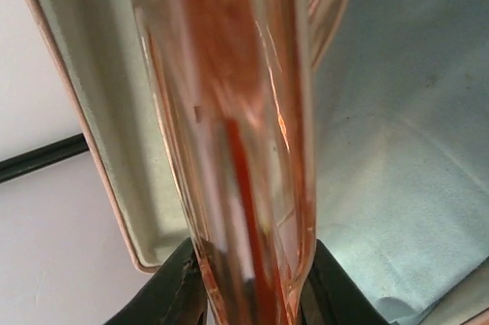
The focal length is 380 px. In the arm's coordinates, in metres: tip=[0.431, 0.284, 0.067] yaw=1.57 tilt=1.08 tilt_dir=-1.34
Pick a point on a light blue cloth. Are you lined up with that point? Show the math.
Light blue cloth: at (436, 100)
Where the gripper would land if lowered straight down: (401, 180)
Error right in the picture: about -0.001 m
Error up in the picture: about 0.028 m
Picture right, in the arm's axes = (cos(yaw), sin(yaw)) = (cos(1.57), sin(1.57)) = (0.001, 1.000)
Picture up, in the arm's axes = (-sin(yaw), cos(yaw)) = (-1.000, 0.001)
Move = error right * picture right + error up * picture up = -0.001 * (0.001, 1.000) + 0.028 * (-1.000, 0.001) = (-0.028, -0.001) m
Goal = tip + move = (0.431, 0.284) + (-0.028, -0.001) = (0.403, 0.283) m
Length of the move = sqrt((-0.028)^2 + (-0.001)^2) = 0.028 m
Lined up (within 0.02 m)? 0.028 >= 0.02, so no
